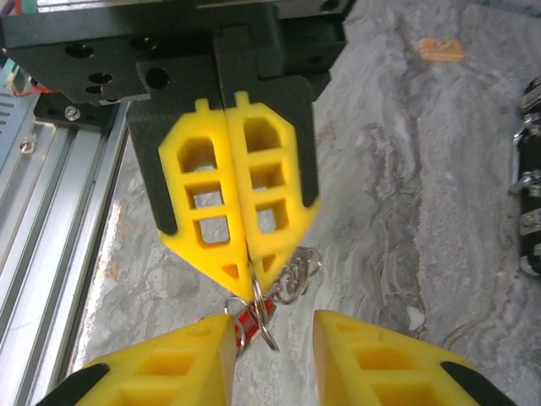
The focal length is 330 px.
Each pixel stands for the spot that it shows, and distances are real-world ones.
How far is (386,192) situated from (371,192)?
1.9cm

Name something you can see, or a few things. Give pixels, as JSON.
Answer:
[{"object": "red key", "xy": [248, 315]}, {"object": "loose ring", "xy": [264, 322]}]

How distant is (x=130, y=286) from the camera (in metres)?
0.27

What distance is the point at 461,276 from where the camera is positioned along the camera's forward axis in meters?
0.34

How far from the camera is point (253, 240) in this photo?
10.1 centimetres

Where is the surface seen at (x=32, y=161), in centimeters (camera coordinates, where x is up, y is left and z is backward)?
(3.8, 22.0, -30.0)

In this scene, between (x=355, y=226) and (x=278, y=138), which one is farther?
(x=355, y=226)

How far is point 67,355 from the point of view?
0.25 metres

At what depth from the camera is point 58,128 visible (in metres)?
0.32

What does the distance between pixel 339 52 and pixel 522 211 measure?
1.236 feet

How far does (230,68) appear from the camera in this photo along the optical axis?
3.51 inches

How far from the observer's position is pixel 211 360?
6.6 centimetres

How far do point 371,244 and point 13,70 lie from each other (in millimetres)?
390

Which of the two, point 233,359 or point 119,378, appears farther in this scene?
point 233,359

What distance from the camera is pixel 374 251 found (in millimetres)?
332

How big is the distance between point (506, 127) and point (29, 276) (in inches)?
22.59

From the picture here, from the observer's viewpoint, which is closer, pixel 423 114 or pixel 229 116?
pixel 229 116

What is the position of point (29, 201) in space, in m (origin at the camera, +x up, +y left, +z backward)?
(0.001, 0.212, -0.286)
